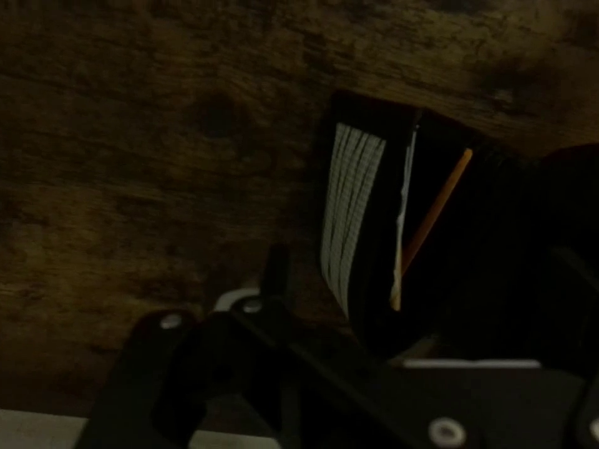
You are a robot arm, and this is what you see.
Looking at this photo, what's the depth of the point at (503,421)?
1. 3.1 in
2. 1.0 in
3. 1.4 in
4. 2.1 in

1

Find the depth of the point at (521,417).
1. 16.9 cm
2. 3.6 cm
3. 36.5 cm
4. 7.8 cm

4

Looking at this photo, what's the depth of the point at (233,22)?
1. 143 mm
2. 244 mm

2

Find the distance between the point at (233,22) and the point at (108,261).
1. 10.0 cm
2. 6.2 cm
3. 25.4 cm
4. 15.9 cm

4

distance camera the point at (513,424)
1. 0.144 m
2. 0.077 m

2

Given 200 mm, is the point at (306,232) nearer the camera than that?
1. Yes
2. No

2

